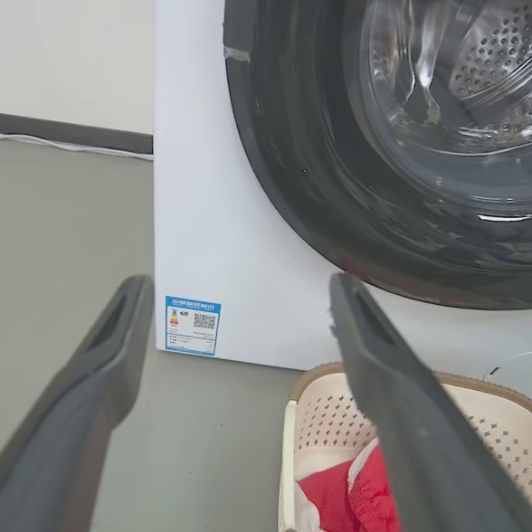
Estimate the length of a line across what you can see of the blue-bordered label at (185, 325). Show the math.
Real span: about 6.6 cm
Edge pixels: (166, 323), (217, 329)
Span in pixels = sqrt((217 - 166)^2 + (329 - 323)^2) = 51 px
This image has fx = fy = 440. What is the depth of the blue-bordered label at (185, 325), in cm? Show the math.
Distance from the camera = focal length * real span / span in pixels = 440 * 6.6 / 51 = 56.9 cm
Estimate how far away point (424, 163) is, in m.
0.407
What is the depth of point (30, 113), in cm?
97.4
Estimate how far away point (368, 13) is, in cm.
33.3
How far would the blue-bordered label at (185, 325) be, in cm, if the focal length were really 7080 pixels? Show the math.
Distance from the camera = focal length * real span / span in pixels = 7080 * 6.6 / 51 = 916.2 cm
